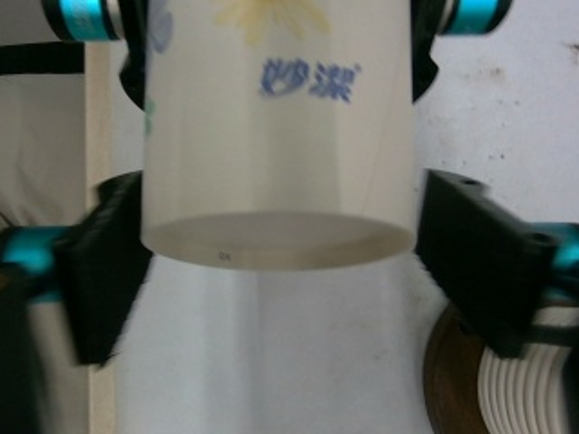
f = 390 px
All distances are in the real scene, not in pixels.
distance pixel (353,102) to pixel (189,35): 3.0 cm
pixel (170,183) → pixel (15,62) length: 47.0 cm
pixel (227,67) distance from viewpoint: 6.2 cm
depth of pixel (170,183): 6.7 cm
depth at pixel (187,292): 18.3 cm
